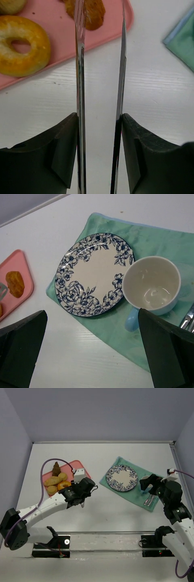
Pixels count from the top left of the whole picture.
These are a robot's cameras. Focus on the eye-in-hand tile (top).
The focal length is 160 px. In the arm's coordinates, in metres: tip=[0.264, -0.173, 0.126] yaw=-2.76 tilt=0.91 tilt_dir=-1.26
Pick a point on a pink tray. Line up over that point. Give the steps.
Pink tray: pixel (48, 16)
Spot straight below the gripper: (97, 110)
Offset right in the picture ~ -0.077 m
Offset up in the picture ~ 0.150 m
Picture right, in the arm's axes = (cos(yaw), sin(yaw)) = (cos(-2.76), sin(-2.76)) = (-0.928, -0.372)
Picture up, in the arm's axes = (-sin(yaw), cos(yaw)) = (0.372, -0.928)
Move = offset right * picture right + offset up * picture up = -0.077 * (-0.928, -0.372) + 0.150 * (0.372, -0.928) = (0.127, -0.111) m
New position = tip + move = (0.264, -0.173) + (0.127, -0.111) = (0.391, -0.284) m
Distance to move = sqrt(0.127**2 + (-0.111)**2) = 0.169 m
Lined up to begin with (within 0.02 m)? 0.169 >= 0.02, so no
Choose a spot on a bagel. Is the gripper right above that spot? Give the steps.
Bagel: pixel (14, 44)
Spot straight below the gripper: (97, 110)
Offset right in the picture ~ -0.128 m
Offset up in the picture ~ 0.103 m
Picture right, in the arm's axes = (cos(yaw), sin(yaw)) = (cos(-2.76), sin(-2.76)) = (-0.928, -0.372)
Picture up, in the arm's axes = (-sin(yaw), cos(yaw)) = (0.372, -0.928)
Move = offset right * picture right + offset up * picture up = -0.128 * (-0.928, -0.372) + 0.103 * (0.372, -0.928) = (0.157, -0.048) m
New position = tip + move = (0.264, -0.173) + (0.157, -0.048) = (0.421, -0.221) m
Distance to move = sqrt(0.157**2 + (-0.048)**2) = 0.164 m
Lined up (within 0.02 m)? 0.164 >= 0.02, so no
